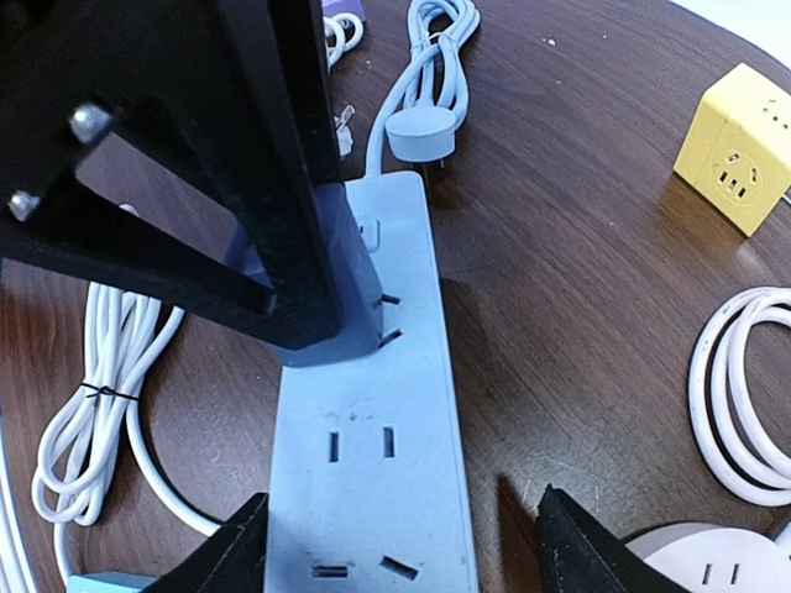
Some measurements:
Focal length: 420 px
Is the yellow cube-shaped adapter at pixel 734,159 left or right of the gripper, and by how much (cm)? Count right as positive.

16

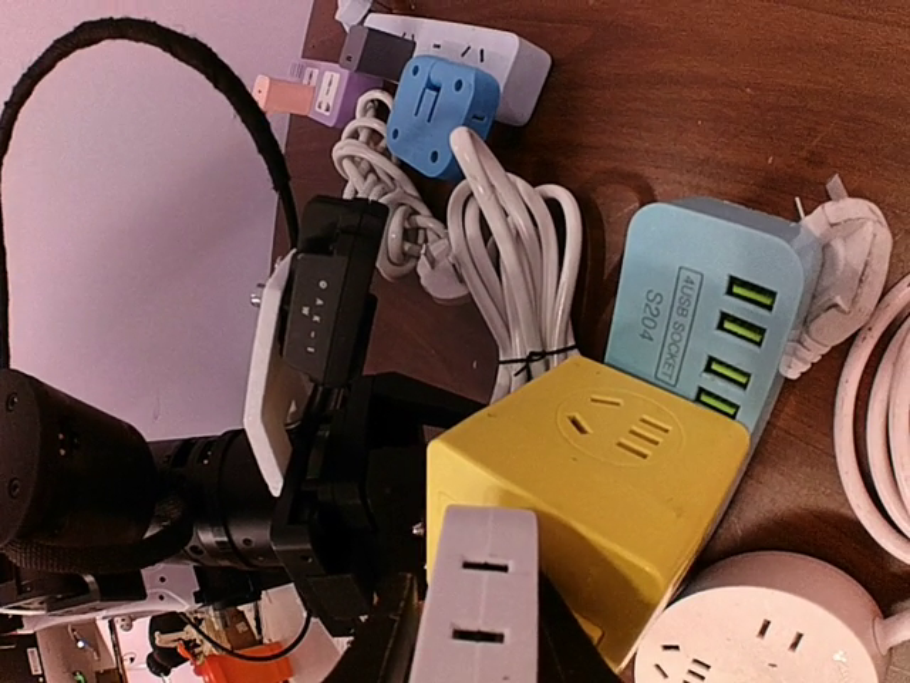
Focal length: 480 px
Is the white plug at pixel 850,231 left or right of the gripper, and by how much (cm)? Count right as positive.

11

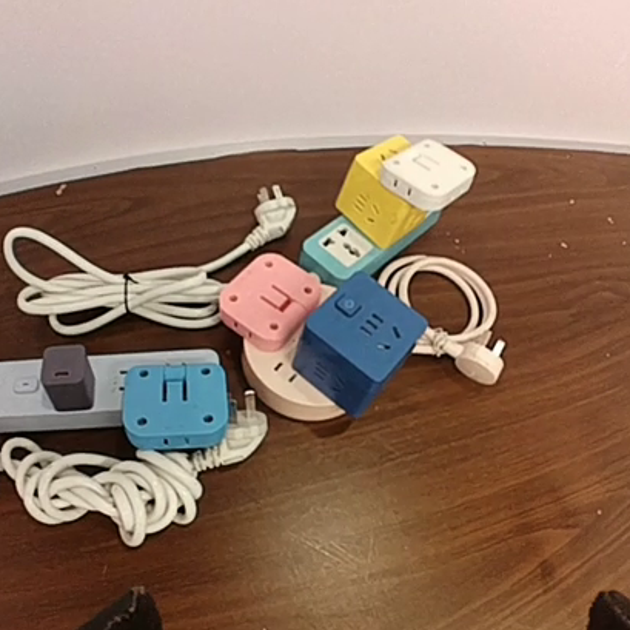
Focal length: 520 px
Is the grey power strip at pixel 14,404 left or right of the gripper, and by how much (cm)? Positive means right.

-24

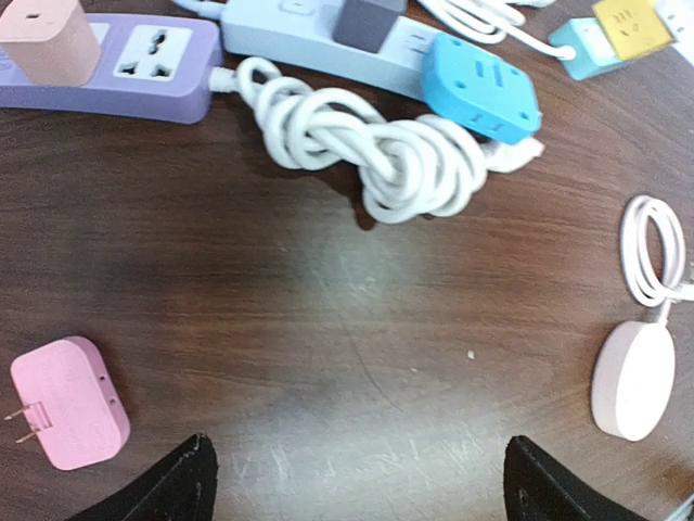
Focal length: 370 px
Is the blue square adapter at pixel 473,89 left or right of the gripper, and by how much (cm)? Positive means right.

6

